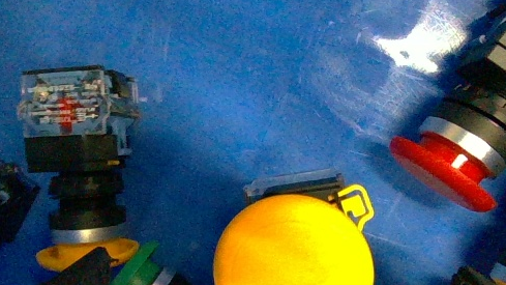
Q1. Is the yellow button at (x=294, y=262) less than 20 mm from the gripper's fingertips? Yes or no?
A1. Yes.

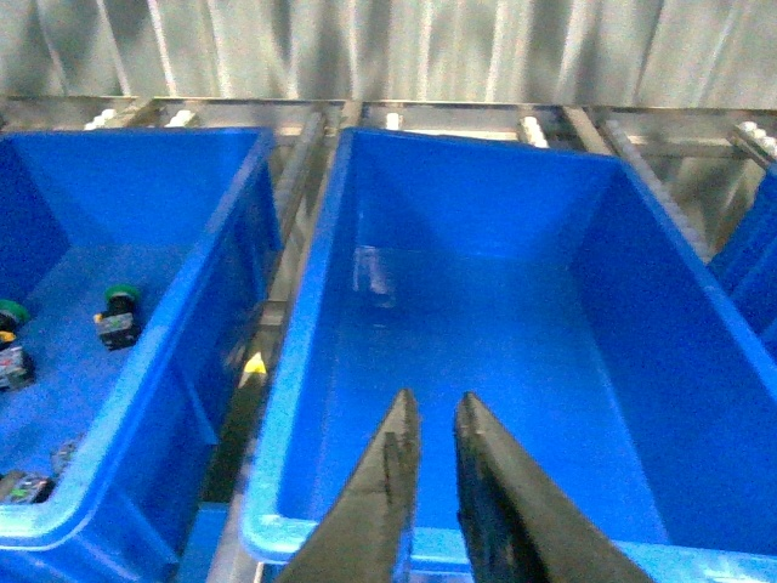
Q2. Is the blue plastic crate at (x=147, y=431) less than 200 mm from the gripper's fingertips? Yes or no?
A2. No.

